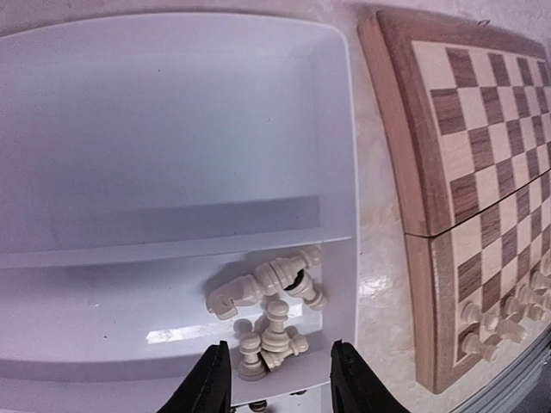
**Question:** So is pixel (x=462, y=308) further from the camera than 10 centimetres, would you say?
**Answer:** yes

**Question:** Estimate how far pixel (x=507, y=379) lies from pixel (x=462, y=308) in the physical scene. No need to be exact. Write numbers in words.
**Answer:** twenty-six centimetres

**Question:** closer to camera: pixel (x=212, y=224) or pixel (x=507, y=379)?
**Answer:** pixel (x=212, y=224)

